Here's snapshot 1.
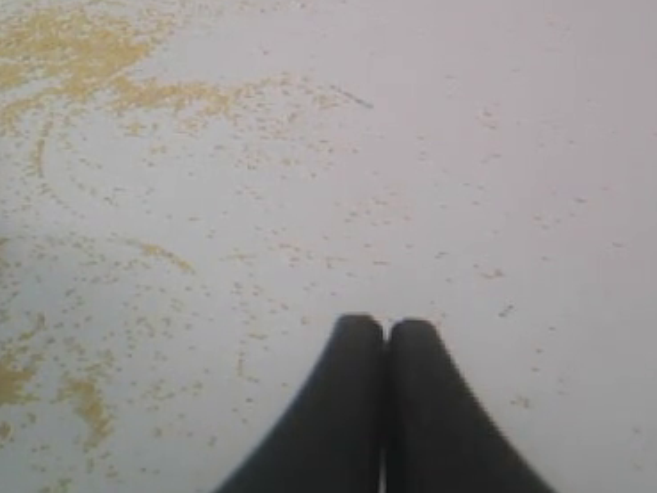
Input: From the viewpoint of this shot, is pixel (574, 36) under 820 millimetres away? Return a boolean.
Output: True
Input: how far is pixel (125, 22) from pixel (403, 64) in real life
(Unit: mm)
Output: approx 202 millimetres
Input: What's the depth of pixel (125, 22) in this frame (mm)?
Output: Estimated at 599 millimetres.
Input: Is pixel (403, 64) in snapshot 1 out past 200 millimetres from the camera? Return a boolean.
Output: True
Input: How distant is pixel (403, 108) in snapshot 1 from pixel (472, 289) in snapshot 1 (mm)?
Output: I'd say 149 millimetres.
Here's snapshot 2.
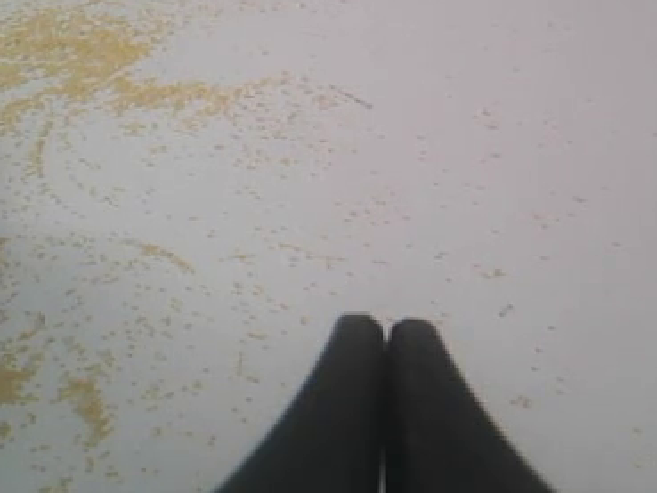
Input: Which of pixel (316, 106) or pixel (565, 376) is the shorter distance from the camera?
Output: Pixel (565, 376), it seems.
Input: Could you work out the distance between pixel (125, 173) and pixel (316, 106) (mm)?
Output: Close to 113 millimetres.
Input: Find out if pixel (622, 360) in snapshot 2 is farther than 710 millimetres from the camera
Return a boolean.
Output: False
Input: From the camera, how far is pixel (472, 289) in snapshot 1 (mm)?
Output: I'd say 382 millimetres.
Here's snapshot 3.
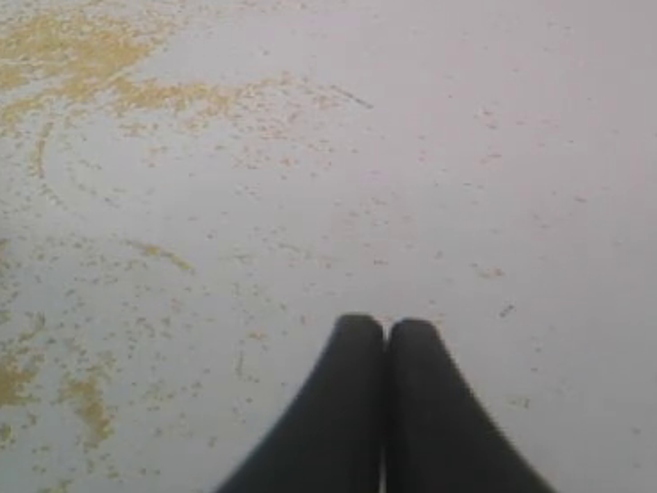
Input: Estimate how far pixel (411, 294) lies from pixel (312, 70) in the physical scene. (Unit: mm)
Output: Close to 204 millimetres.
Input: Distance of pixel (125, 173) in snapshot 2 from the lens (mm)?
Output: Estimated at 468 millimetres.
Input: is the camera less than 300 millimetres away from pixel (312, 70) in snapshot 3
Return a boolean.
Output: False
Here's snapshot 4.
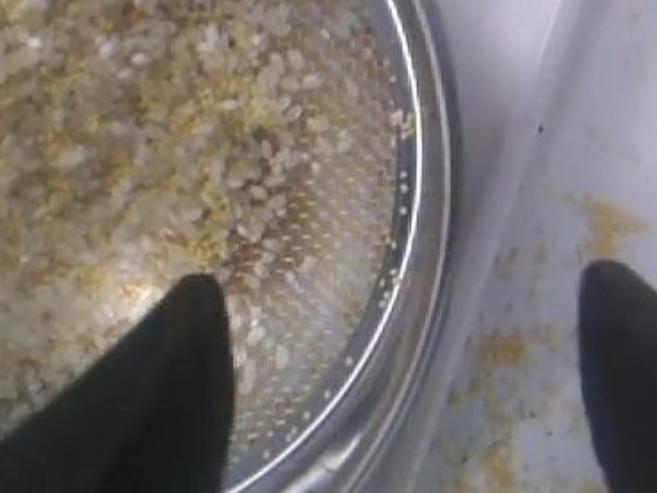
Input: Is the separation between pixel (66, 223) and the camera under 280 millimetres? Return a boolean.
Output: True
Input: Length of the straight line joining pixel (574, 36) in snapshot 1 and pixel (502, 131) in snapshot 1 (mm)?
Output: About 115 millimetres apart.
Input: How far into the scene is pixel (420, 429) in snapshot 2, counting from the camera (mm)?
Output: That's 89 millimetres.
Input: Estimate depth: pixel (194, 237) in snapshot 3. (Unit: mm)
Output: Roughly 425 millimetres from the viewpoint.
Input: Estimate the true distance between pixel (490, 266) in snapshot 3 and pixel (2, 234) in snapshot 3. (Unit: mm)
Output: ~234 millimetres
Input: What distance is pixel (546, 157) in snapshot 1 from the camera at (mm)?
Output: 446 millimetres from the camera.
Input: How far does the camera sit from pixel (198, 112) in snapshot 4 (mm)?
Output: 210 millimetres or so.
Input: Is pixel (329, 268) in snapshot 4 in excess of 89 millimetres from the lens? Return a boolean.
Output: True
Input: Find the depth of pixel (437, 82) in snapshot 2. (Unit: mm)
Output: 511 millimetres or so.
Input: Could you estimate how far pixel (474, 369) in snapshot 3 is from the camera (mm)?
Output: Estimated at 350 millimetres.
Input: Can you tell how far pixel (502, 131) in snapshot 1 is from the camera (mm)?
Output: Somewhere near 468 millimetres.
